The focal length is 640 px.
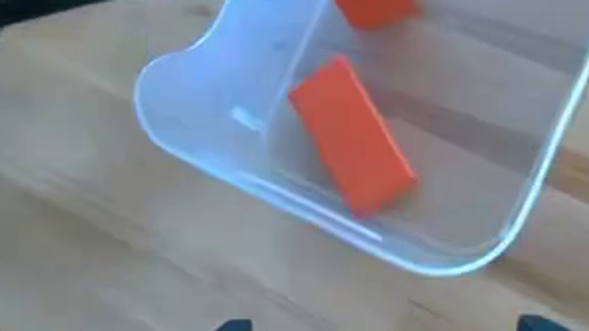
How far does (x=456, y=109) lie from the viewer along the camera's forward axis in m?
0.276

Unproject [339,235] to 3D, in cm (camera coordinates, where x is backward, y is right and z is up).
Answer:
(-28.1, 2.0, -3.1)

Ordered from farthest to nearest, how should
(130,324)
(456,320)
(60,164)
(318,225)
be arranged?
(60,164) → (130,324) → (318,225) → (456,320)

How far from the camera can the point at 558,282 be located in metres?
0.245

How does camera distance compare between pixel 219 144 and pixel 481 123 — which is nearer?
pixel 481 123

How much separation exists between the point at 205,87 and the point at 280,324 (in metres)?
0.122

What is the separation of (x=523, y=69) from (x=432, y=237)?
0.080m

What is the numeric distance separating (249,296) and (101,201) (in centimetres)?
9.6

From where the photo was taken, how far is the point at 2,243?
346 millimetres

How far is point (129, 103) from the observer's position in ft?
1.109

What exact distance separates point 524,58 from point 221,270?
0.164 metres

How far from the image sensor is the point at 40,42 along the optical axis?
368 millimetres

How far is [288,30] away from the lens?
1.028 feet

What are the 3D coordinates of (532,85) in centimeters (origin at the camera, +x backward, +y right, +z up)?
(-26.7, 10.0, 3.3)

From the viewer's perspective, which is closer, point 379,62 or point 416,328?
point 416,328

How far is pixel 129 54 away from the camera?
0.345m

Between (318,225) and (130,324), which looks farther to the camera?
(130,324)

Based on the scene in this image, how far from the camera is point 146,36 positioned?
0.344m

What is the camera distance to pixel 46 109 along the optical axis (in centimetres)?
35.6

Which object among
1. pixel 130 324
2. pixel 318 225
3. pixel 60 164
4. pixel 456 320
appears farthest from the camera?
pixel 60 164

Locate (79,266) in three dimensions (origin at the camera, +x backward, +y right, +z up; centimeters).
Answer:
(-32.5, -10.8, -5.2)

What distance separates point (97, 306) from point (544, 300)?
21.0cm
